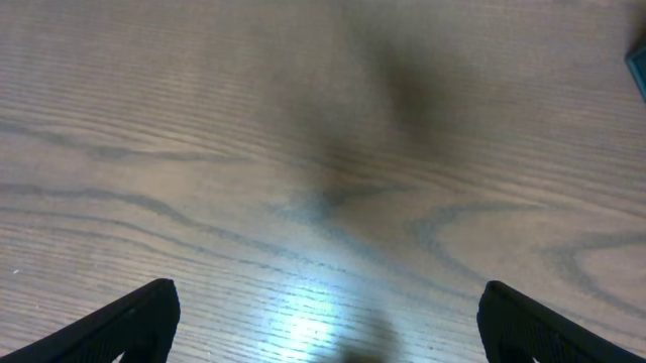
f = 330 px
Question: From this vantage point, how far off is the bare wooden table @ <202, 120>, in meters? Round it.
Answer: 0.30 meters

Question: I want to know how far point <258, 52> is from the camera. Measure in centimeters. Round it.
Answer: 31 centimeters

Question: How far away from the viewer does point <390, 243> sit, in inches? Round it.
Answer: 11 inches

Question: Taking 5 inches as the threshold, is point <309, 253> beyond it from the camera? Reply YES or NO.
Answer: YES

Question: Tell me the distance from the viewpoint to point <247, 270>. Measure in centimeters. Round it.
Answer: 28 centimeters

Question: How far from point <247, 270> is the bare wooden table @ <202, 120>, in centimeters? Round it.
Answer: 14 centimeters

